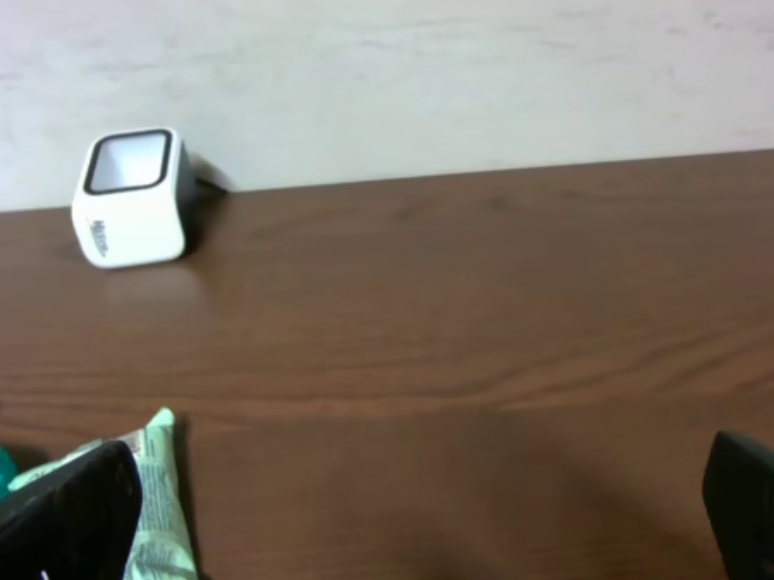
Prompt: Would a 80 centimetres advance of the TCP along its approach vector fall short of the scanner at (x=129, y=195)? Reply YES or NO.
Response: NO

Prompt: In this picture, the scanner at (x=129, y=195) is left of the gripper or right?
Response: left

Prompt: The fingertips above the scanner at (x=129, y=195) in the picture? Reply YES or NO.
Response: NO

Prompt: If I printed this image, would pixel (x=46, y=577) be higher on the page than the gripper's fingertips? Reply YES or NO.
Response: NO

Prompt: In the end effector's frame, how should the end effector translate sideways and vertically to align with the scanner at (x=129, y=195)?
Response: left by 23.4 centimetres / down by 4.9 centimetres

